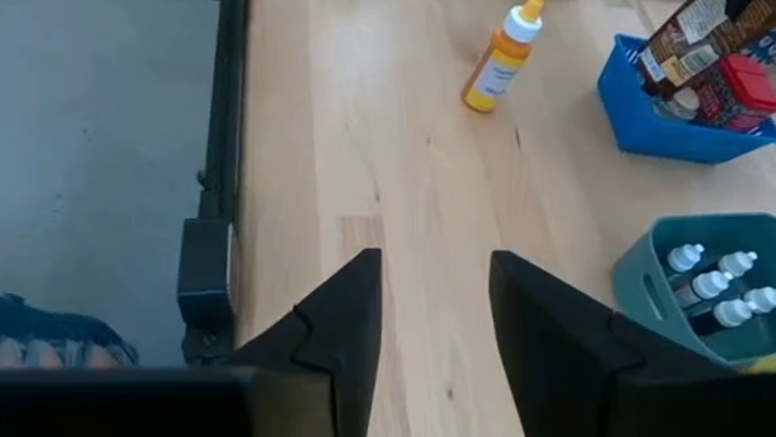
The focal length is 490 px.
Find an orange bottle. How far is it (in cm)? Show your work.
Location: (509, 50)
Endpoints: (491, 39), (527, 58)
Apparent size = √((527 − 491)² + (58 − 39)²) = 41 px
Real size ≈ 3.3 cm
Depth = focal length × real size / apparent size = 490 × 3.3 / 41 = 39.4 cm
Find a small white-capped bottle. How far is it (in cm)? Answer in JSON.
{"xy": [731, 312], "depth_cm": 34.9}
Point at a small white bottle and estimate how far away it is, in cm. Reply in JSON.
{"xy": [685, 256], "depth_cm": 36.4}
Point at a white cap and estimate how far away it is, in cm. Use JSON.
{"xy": [734, 264], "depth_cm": 37.6}
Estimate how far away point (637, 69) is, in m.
0.454
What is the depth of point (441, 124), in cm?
42.5
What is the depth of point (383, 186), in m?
0.375
